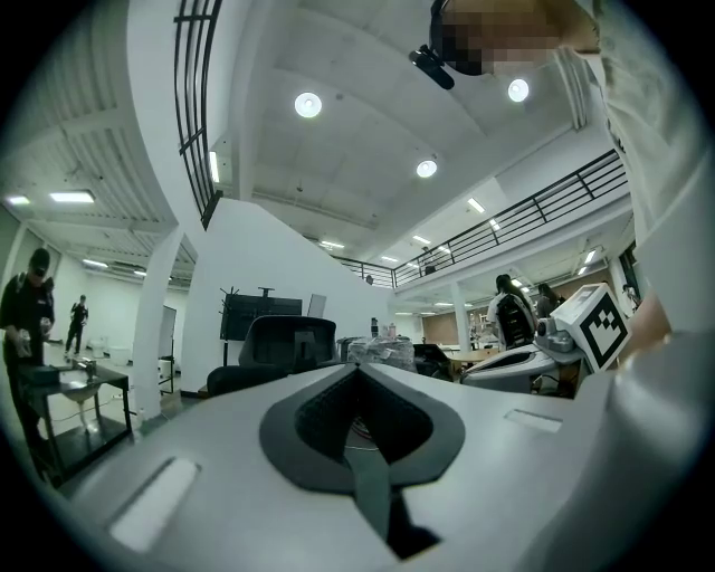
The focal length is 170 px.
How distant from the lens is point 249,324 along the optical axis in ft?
6.97

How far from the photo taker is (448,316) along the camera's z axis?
336.59 inches

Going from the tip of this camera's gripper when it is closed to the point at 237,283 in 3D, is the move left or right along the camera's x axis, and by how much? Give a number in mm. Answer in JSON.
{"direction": "left", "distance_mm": 1970}

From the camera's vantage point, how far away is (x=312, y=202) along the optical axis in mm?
6303

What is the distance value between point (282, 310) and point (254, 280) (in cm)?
75.8

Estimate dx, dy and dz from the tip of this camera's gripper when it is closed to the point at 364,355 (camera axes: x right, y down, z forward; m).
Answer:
(0.084, 0.723, 1.536)

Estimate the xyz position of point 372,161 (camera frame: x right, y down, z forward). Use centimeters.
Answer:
(53.8, -386.2, 472.7)

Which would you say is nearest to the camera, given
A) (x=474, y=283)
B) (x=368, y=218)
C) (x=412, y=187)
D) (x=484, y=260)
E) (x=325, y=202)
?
(x=484, y=260)

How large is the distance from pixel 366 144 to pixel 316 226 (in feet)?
13.83

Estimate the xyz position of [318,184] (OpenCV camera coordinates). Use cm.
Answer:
(-134.3, -350.5, 554.8)

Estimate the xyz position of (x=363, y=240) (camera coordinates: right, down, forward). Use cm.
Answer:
(41.1, -214.5, 875.1)

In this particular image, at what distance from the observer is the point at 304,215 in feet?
22.10

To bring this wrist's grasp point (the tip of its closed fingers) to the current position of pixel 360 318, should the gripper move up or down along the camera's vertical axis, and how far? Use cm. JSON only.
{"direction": "down", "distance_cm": 74.4}

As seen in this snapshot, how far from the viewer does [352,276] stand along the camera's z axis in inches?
147.18

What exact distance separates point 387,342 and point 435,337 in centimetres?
896.2

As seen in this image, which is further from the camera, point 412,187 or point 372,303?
point 412,187

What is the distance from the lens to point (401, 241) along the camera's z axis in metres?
8.16

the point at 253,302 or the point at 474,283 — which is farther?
the point at 474,283

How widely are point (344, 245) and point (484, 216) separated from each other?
23.020ft

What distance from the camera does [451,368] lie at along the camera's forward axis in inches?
76.99

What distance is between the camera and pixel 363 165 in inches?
192.30

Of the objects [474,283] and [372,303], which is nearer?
[372,303]

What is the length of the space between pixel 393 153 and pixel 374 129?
3.268 ft

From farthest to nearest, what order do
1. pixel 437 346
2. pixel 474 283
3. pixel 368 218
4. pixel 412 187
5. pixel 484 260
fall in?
pixel 368 218 → pixel 412 187 → pixel 474 283 → pixel 484 260 → pixel 437 346

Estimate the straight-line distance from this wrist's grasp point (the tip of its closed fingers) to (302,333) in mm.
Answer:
407

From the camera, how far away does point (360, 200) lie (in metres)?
6.35

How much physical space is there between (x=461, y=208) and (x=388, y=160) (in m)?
3.57
